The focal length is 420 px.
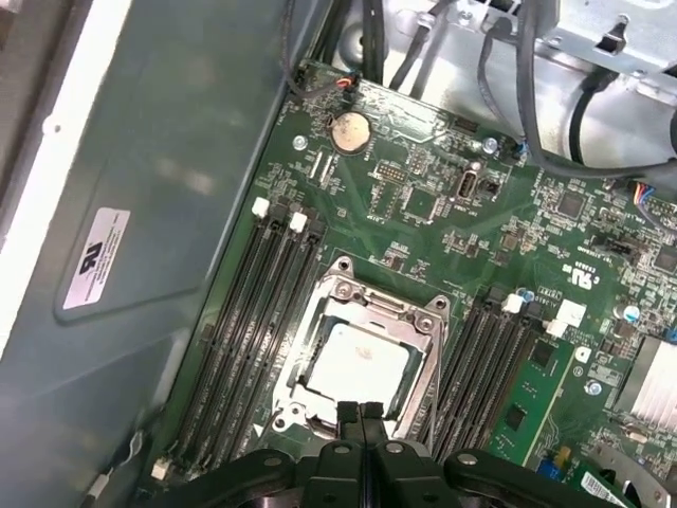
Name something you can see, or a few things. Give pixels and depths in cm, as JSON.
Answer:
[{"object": "cpu cover", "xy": [418, 319], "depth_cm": 21.9}, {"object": "case wall", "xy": [139, 212], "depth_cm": 13.2}]

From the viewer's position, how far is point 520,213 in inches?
8.73

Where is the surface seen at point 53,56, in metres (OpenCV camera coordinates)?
(-0.053, -0.038, 0.078)

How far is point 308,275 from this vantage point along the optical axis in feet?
0.74

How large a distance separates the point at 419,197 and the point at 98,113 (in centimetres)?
16.1

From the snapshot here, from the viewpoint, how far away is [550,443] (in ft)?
0.74

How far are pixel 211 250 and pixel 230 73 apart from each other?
90 millimetres

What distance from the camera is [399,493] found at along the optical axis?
0.09 meters

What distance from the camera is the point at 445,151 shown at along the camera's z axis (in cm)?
22.2

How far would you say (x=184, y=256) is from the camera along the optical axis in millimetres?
182

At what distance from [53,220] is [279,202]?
5.84 inches

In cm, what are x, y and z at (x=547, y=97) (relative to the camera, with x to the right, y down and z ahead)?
(11.8, -9.0, 23.2)

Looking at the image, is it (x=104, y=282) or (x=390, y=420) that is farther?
(x=390, y=420)

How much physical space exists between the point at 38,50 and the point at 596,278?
0.25 m

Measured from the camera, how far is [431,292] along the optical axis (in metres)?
0.23

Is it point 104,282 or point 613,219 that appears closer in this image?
point 104,282

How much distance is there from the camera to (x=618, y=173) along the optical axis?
0.21 metres

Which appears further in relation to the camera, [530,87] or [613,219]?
[613,219]
